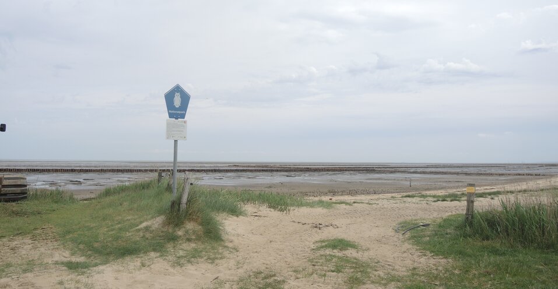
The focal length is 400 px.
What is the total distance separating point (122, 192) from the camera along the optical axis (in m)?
14.3

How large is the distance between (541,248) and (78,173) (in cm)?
4668

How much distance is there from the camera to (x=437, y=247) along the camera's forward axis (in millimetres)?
7375

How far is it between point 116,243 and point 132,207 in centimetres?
300

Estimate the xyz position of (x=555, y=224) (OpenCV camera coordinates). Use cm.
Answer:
(469, 136, 685)

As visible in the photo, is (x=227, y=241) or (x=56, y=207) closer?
(x=227, y=241)

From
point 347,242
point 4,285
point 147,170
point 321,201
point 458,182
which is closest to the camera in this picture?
point 4,285

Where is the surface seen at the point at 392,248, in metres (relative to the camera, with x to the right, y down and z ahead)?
(2.18, 2.00, 7.78)

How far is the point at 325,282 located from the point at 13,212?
9448 millimetres

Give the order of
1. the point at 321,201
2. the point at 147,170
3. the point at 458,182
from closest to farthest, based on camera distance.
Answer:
the point at 321,201
the point at 458,182
the point at 147,170

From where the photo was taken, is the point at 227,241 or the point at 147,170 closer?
the point at 227,241

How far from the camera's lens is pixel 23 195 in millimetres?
13352

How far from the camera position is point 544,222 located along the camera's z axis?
275 inches

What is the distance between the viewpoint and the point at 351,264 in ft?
21.3

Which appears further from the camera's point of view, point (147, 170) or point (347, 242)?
point (147, 170)

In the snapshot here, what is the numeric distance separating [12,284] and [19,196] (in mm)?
9310

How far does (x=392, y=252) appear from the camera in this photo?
746cm

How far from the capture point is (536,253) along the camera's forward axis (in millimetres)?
6426

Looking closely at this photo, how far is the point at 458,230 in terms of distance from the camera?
823 cm

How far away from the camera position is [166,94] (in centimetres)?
884

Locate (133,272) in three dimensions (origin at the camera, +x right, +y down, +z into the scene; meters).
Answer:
(-2.19, 1.92, 6.07)

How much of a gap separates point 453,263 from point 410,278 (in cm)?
108

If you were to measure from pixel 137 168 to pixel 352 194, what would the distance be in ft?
140
